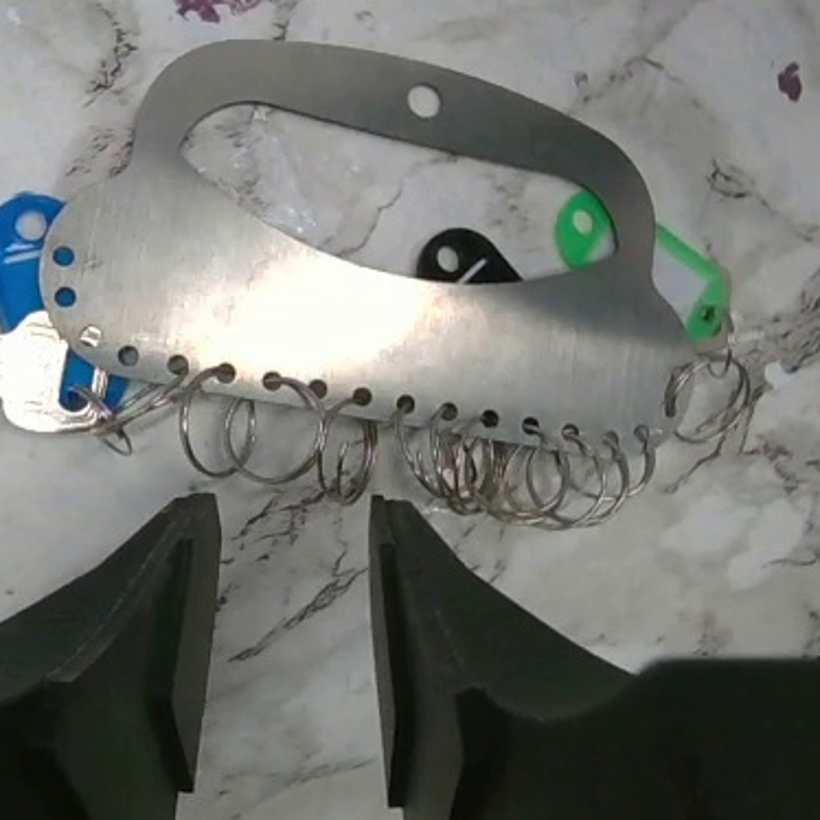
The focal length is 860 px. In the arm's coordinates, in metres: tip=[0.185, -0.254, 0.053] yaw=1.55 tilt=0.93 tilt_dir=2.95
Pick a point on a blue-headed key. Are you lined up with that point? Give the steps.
Blue-headed key: at (14, 231)
Spot straight below the gripper: (257, 505)
Gap right in the picture ≈ -0.051 m
Gap up in the picture ≈ 0.057 m
Picture right, in the arm's axes = (cos(yaw), sin(yaw)) = (cos(1.55), sin(1.55)) = (0.021, 1.000)
Picture up, in the arm's axes = (-sin(yaw), cos(yaw)) = (-1.000, 0.021)
Move = gap right × picture right + gap up × picture up = -0.051 × (0.021, 1.000) + 0.057 × (-1.000, 0.021) = (-0.058, -0.050) m
Goal = tip + move = (0.185, -0.254) + (-0.058, -0.050) = (0.127, -0.304) m
Length of the move = √((-0.058)² + (-0.050)²) = 0.077 m
Lined up (within 0.02 m)? 0.077 ≥ 0.02, so no
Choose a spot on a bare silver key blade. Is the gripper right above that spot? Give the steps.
Bare silver key blade: at (20, 362)
Spot straight below the gripper: (257, 505)
Gap right in the picture ≈ -0.050 m
Gap up in the picture ≈ 0.030 m
Picture right, in the arm's axes = (cos(yaw), sin(yaw)) = (cos(1.55), sin(1.55)) = (0.021, 1.000)
Picture up, in the arm's axes = (-sin(yaw), cos(yaw)) = (-1.000, 0.021)
Move = gap right × picture right + gap up × picture up = -0.050 × (0.021, 1.000) + 0.030 × (-1.000, 0.021) = (-0.031, -0.049) m
Goal = tip + move = (0.185, -0.254) + (-0.031, -0.049) = (0.154, -0.303) m
Length of the move = √((-0.031)² + (-0.049)²) = 0.058 m
Lined up (within 0.02 m)? 0.058 ≥ 0.02, so no
